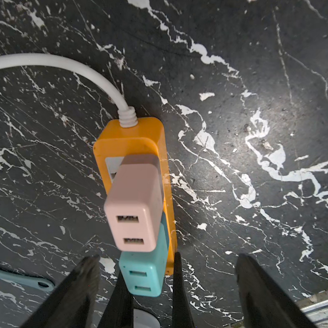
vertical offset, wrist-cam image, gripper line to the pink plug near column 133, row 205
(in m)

In the eye-in-hand camera, the up/down gap between the gripper's aim and the pink plug near column 133, row 205 is 0.014 meters up.

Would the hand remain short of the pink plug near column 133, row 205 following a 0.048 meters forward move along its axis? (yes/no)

No.

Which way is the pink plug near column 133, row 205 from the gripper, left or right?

To center on the pink plug near column 133, row 205, the arm must translate left.

